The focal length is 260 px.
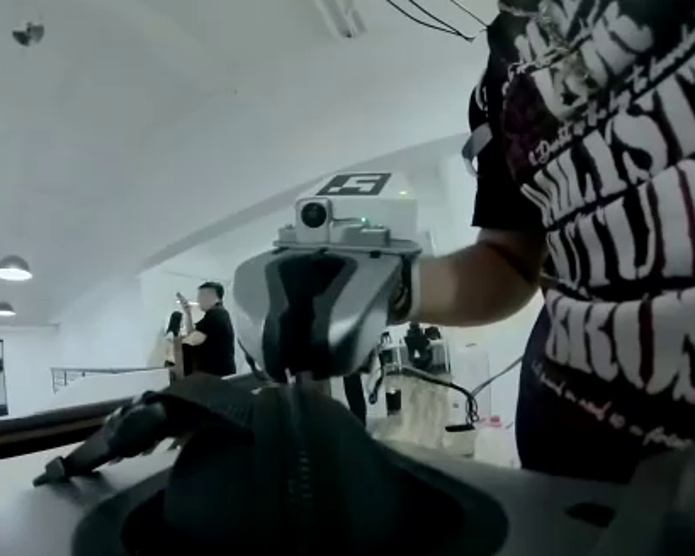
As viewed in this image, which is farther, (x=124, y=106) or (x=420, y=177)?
(x=420, y=177)

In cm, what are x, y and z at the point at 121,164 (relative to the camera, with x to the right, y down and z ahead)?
(-268.9, -157.2, 234.6)

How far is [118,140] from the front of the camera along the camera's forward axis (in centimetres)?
208.3

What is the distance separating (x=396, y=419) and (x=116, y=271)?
4.18 metres

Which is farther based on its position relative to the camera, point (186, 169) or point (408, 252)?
point (186, 169)

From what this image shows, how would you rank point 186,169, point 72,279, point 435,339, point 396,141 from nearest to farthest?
point 396,141, point 186,169, point 72,279, point 435,339

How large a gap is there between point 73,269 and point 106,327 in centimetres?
115.6

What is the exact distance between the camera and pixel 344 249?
6.73 inches

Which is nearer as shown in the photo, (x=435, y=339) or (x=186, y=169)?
(x=186, y=169)

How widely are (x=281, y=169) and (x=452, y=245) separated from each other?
2.62 m

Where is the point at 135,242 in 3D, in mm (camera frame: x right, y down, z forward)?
(-2389, -504, 2325)

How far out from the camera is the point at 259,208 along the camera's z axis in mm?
1980

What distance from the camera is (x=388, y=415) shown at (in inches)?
125.72

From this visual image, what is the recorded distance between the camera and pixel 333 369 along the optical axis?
0.09 metres

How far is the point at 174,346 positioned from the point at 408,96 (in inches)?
113.57

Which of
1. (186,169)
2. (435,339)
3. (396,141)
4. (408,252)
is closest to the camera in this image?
(408,252)

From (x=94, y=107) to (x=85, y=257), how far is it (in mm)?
2247

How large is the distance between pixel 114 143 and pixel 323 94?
2444 mm

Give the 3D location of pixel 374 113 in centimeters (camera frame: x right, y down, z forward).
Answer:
(23.2, -117.4, 175.2)

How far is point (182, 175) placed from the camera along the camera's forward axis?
2.19m

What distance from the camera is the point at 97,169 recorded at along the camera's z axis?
7.259ft

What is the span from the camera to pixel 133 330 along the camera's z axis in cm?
261.5

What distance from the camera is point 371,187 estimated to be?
7.63 inches
